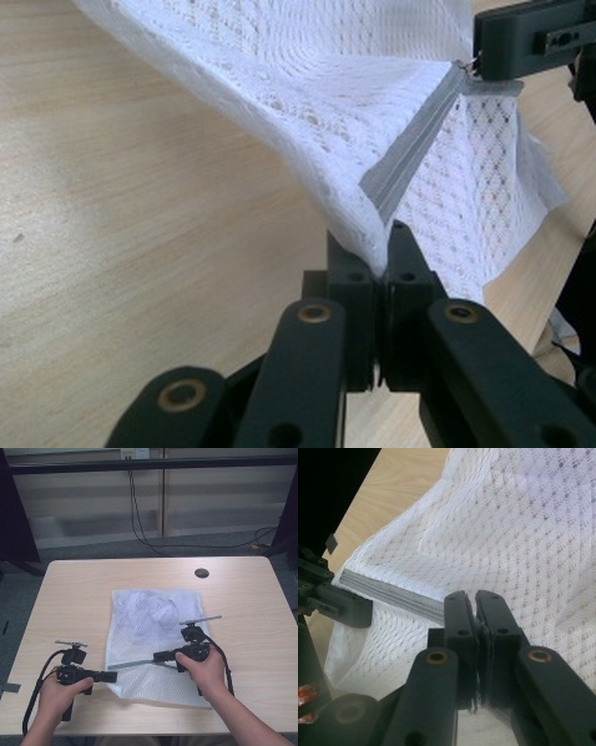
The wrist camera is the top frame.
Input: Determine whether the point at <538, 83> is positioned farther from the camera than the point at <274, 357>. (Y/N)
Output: Y
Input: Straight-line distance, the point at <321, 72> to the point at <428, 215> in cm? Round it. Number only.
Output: 8
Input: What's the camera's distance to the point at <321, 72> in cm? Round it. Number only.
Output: 18
